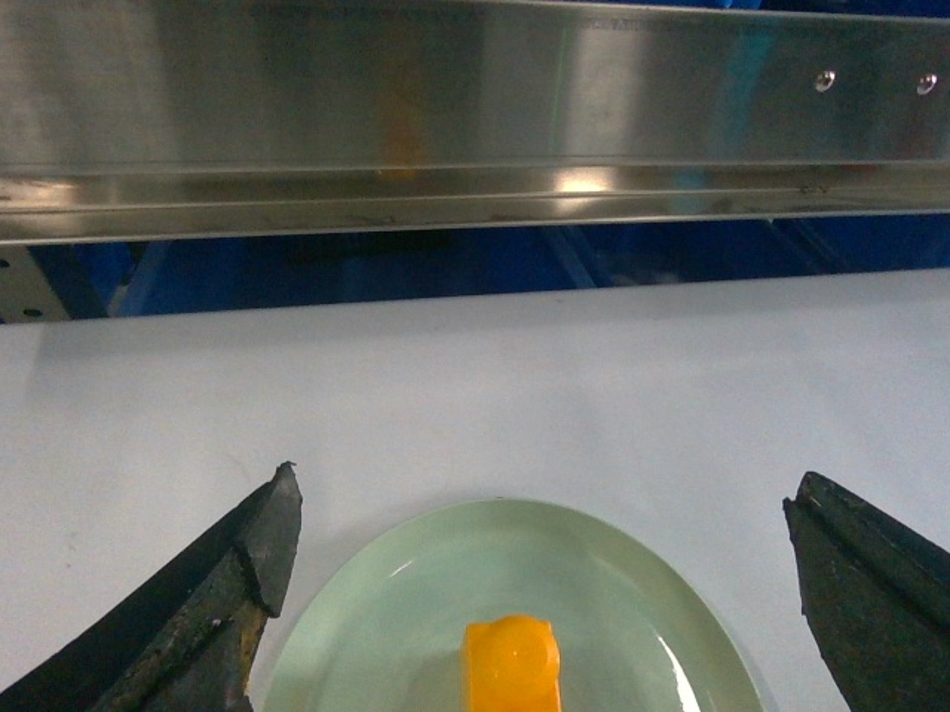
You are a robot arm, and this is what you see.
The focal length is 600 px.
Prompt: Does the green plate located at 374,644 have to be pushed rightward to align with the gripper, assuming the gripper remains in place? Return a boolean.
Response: true

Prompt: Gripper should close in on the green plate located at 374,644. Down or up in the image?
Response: down

